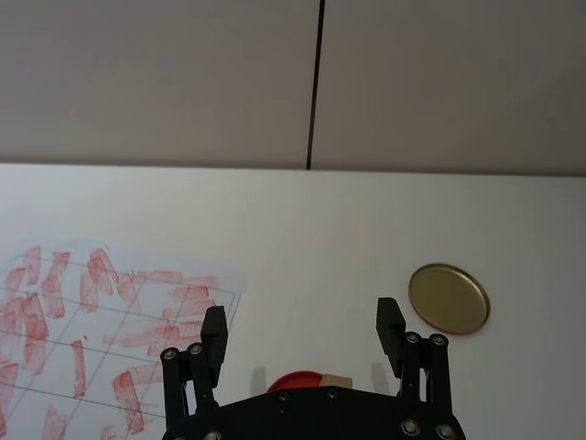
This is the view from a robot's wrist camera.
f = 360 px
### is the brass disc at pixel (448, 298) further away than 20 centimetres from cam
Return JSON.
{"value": true}

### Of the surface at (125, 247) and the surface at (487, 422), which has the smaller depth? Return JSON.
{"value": "surface at (487, 422)"}

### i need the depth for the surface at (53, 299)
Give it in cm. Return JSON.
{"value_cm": 28.2}

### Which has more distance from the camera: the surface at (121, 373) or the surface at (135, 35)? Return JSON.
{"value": "surface at (135, 35)"}

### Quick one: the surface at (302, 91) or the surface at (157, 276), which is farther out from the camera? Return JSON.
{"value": "surface at (302, 91)"}

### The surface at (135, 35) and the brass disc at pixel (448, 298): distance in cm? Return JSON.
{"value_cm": 35.3}

